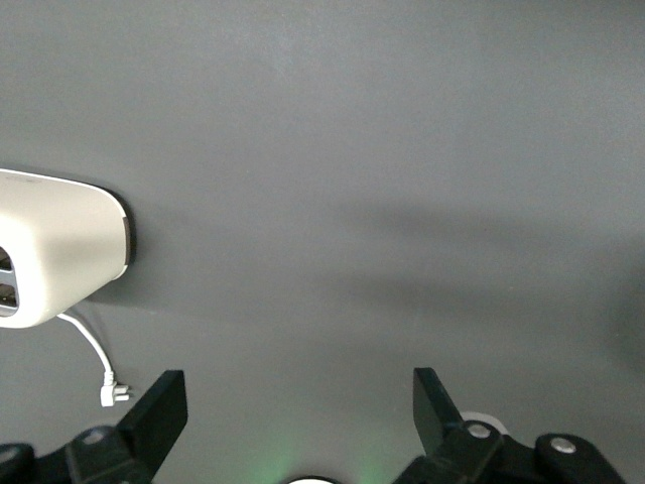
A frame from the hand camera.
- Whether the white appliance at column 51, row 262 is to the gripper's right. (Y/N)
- N
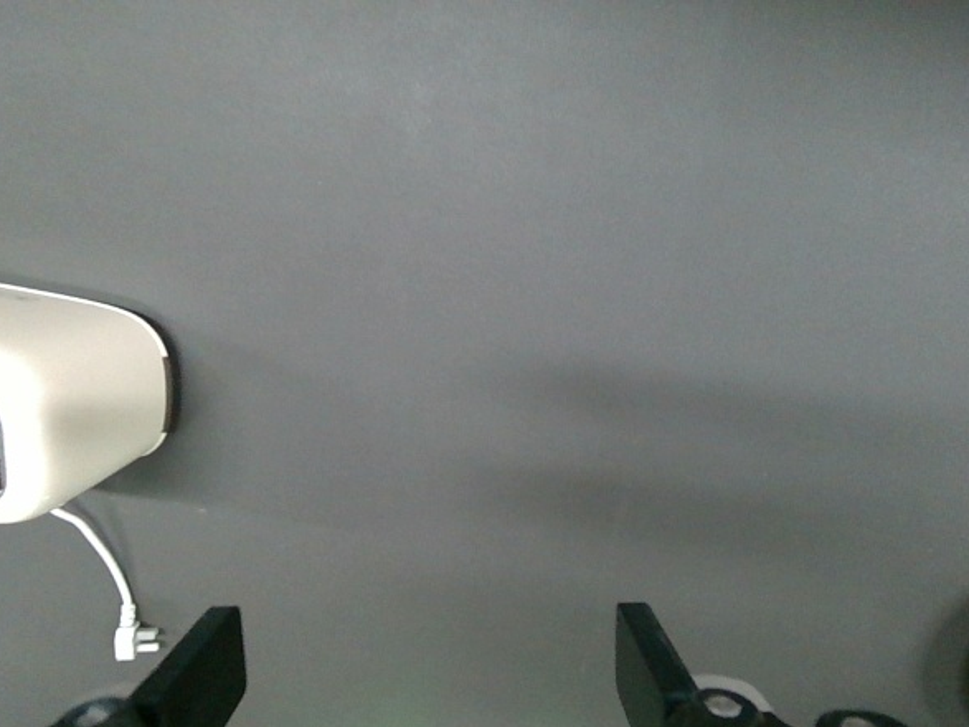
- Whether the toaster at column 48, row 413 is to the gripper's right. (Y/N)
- N
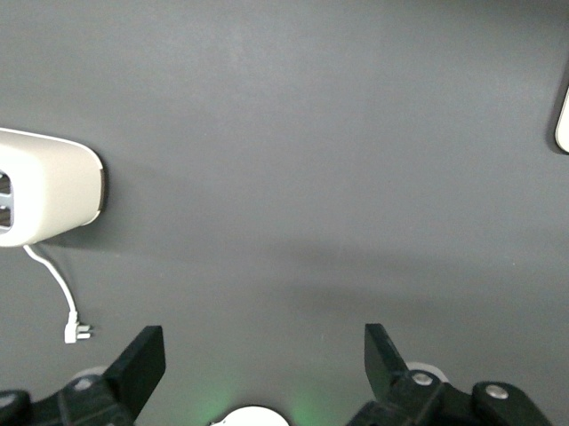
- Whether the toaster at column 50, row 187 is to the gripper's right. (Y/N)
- N
